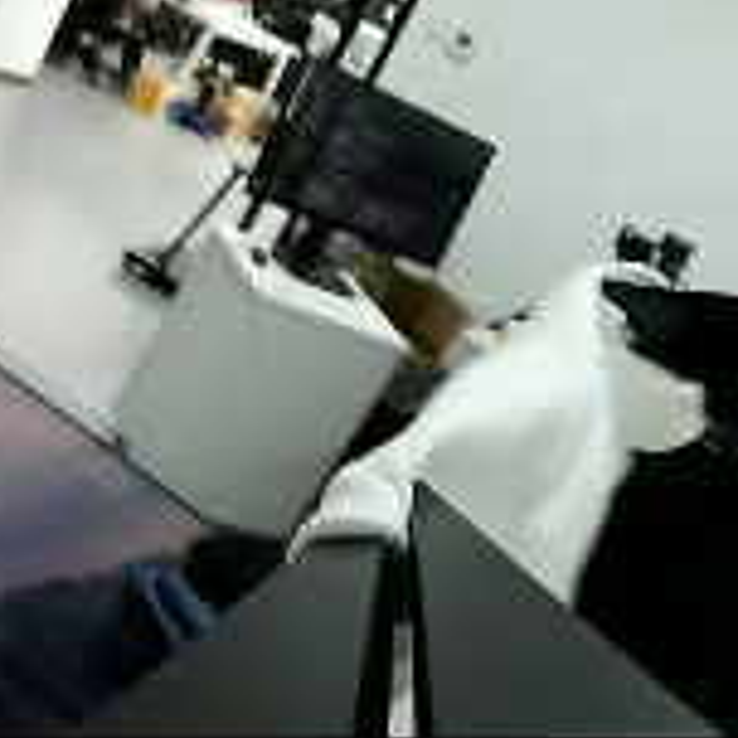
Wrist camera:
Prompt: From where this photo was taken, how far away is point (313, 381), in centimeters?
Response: 227.9 cm.

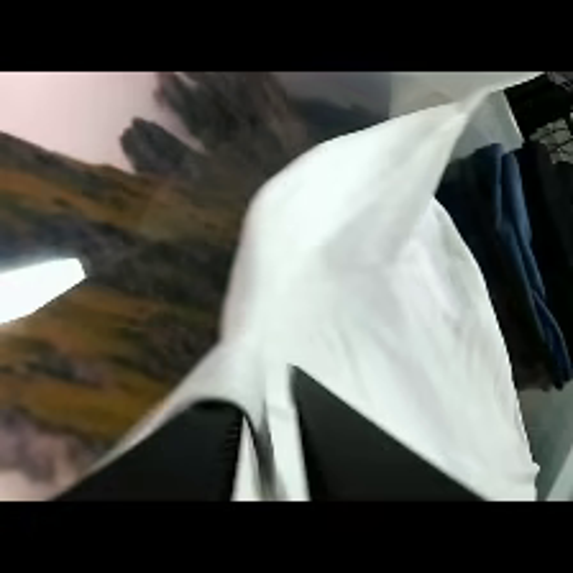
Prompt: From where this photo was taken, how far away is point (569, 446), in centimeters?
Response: 87.5 cm.

